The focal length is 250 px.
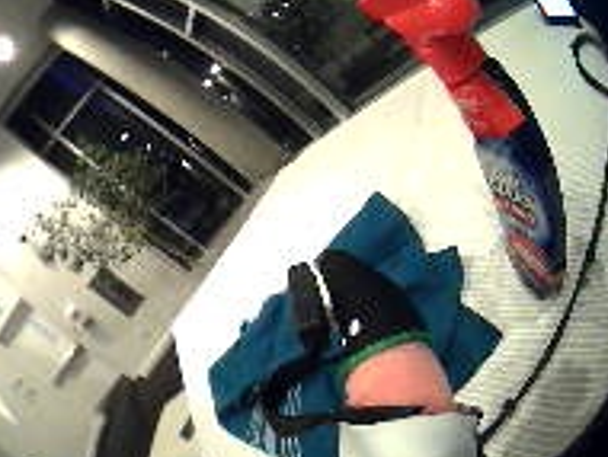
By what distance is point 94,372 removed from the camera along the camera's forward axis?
7.387 ft

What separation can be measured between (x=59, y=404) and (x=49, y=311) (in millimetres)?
1485

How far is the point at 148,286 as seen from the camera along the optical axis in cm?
263.7

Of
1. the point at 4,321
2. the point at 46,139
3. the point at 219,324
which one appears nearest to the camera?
the point at 219,324

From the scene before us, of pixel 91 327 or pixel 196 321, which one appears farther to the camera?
pixel 91 327

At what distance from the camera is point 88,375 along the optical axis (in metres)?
2.184

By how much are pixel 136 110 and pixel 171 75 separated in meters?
1.125

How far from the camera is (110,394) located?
2299mm

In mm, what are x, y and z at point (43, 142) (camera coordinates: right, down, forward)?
(-3611, -1337, 2112)

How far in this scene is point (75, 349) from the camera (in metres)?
2.121

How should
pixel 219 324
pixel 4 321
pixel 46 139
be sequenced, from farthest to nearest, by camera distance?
pixel 46 139 > pixel 4 321 > pixel 219 324

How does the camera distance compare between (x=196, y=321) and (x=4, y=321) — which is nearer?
(x=196, y=321)

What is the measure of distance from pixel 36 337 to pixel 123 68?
3730 millimetres

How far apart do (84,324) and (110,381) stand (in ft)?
3.382

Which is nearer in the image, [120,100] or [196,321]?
[196,321]

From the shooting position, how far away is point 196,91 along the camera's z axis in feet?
7.780

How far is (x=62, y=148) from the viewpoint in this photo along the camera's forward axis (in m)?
2.295

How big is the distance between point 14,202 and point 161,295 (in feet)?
8.150

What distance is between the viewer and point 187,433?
0.723 meters

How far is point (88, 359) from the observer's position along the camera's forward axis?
2231 mm

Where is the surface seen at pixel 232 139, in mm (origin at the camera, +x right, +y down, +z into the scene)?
(-769, -1031, 2638)

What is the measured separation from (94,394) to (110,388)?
0.277 m

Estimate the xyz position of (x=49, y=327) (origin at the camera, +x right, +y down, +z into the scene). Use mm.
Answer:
(-3216, 1399, 1954)
